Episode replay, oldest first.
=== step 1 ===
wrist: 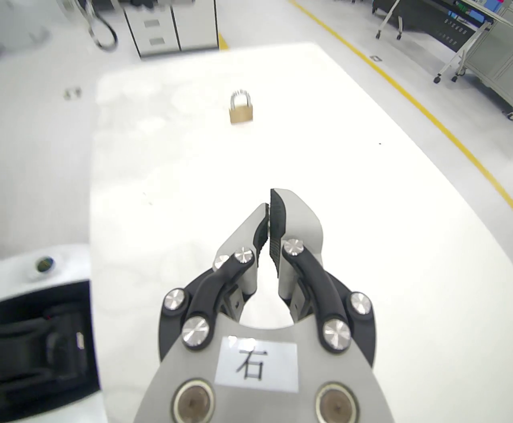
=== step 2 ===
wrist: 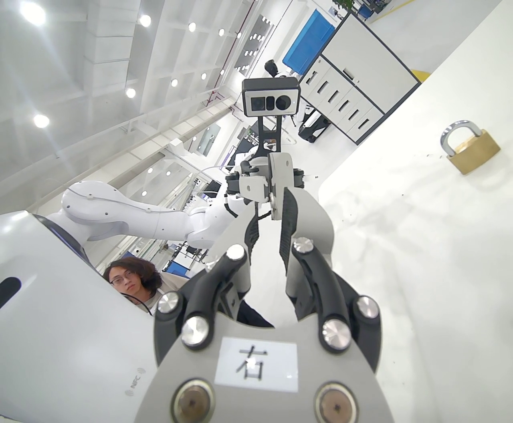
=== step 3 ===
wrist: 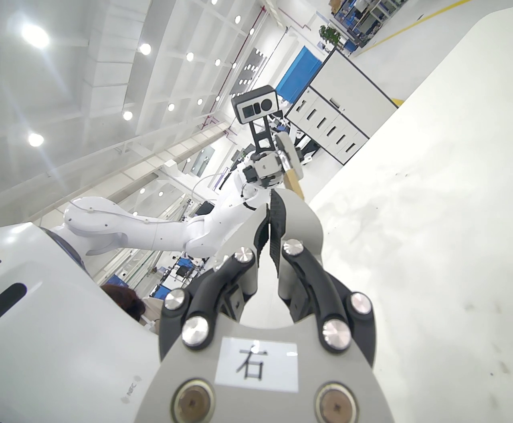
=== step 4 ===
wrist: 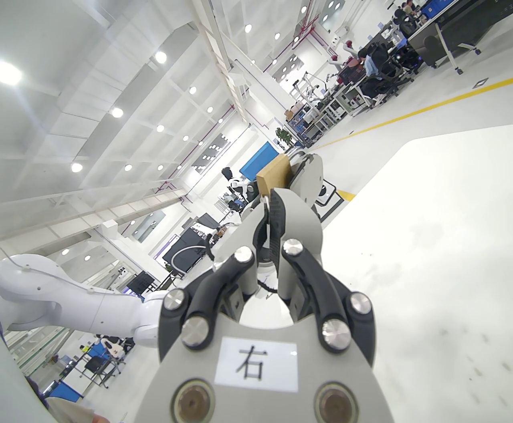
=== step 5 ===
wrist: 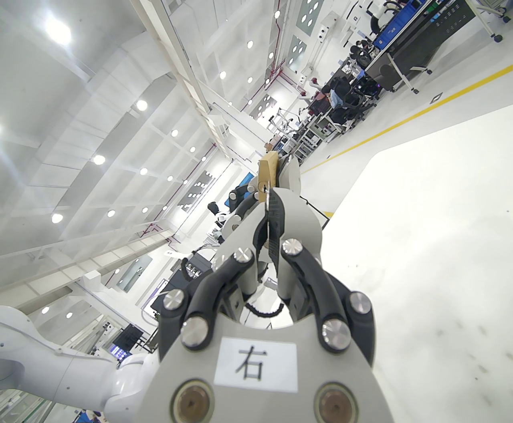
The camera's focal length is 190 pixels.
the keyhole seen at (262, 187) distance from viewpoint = 161 mm
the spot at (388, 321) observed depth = 243 mm
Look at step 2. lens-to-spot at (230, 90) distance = 5654 mm
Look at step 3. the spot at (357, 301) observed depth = 67 mm
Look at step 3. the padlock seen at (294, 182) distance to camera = 214 mm
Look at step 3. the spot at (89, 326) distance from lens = 301 mm
